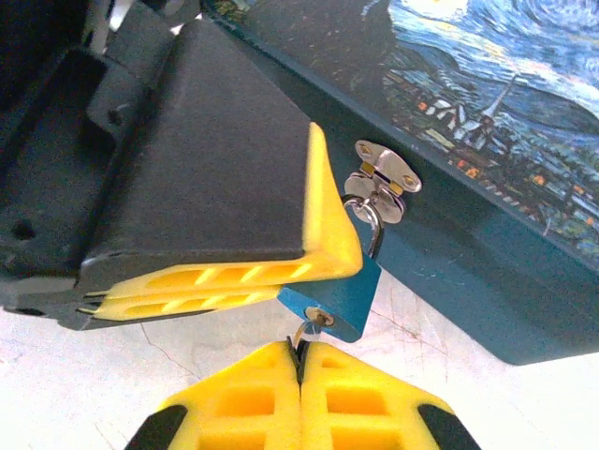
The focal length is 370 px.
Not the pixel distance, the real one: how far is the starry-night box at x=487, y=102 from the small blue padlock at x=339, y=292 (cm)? Around 6.7 cm, point to point.
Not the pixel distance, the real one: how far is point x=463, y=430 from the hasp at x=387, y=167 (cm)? Around 6.7 cm, point to point.
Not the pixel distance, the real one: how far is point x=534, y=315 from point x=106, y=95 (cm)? Around 12.4 cm, point to point.
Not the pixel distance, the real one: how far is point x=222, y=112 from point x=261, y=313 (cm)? Around 9.7 cm, point to point.
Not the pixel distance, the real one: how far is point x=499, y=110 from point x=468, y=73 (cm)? Around 1.5 cm, point to point.
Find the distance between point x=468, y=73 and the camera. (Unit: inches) The camera is 4.2 in from point x=468, y=73.
